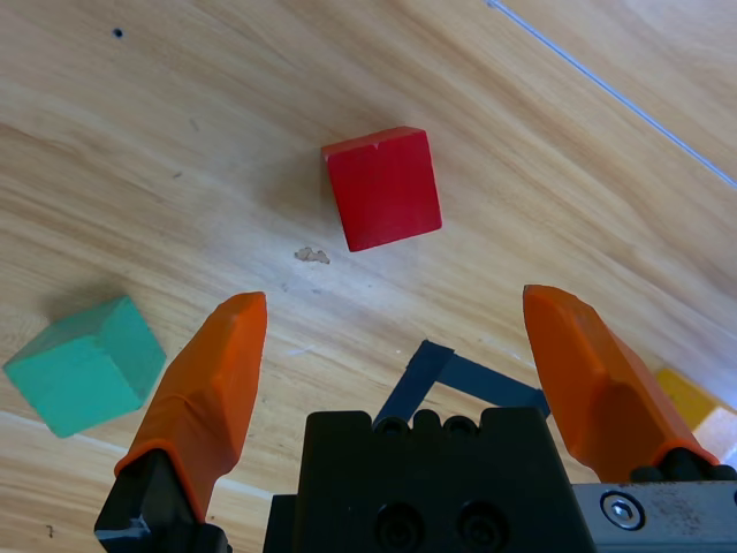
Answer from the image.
Tell me the distance from the camera to the green cube @ (83,364). Tell me briefly. Answer: Approximately 18.4 centimeters.
For point (632,271) and point (131,515), whose distance to the camera is larger? Answer in a sentence. Answer: Point (632,271) is further away.
What is the depth value of the tape square @ (427,371)? Answer in a sentence. Answer: That's 25.9 centimeters.
Quick sanity check: point (669,233) more than 10 centimeters out from the camera? Answer: Yes.
Is point (266,212) nearer than 40 centimeters to the camera or not? Answer: Yes.
Depth estimate for point (229,142), please. Answer in a sentence. Answer: It's 20.1 centimeters away.
